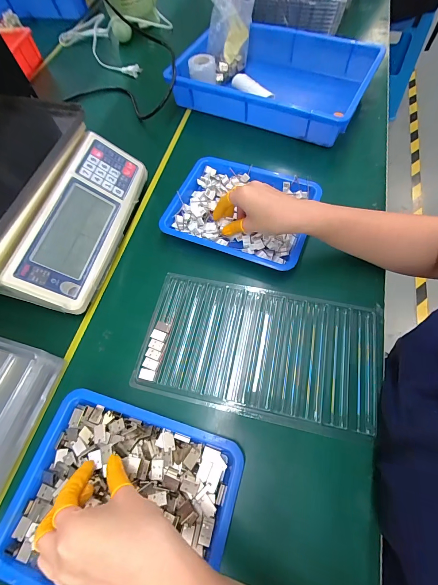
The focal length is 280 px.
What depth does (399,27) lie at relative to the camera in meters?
1.260

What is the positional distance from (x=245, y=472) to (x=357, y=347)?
0.202m

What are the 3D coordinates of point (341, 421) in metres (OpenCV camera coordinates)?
(0.138, 0.145, 0.314)

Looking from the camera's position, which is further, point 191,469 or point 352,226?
point 352,226

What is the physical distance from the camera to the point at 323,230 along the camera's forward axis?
1.149 feet

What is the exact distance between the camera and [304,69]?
61.2 centimetres

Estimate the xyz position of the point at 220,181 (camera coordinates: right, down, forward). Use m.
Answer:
(0.003, -0.188, 0.471)

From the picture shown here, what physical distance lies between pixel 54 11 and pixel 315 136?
0.864m

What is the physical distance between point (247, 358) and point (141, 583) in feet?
0.737

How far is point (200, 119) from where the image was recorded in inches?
23.10

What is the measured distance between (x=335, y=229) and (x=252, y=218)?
0.106 m

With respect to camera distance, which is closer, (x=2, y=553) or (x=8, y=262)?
(x=2, y=553)

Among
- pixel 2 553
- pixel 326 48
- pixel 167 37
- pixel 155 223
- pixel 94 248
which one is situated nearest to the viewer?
pixel 2 553

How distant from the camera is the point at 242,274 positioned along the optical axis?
0.447 meters

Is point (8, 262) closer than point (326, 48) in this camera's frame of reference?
Yes

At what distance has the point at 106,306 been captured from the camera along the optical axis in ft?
1.322

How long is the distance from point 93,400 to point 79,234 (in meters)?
0.227

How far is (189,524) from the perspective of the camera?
27.1 centimetres

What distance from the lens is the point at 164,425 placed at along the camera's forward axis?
1.000ft

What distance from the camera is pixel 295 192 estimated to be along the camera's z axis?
448 millimetres

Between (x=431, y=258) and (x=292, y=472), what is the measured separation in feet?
1.007

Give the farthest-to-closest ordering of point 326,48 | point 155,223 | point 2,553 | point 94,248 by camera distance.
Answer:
point 326,48
point 155,223
point 94,248
point 2,553

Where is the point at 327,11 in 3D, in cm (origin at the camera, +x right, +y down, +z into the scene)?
(24.5, -63.2, 62.5)
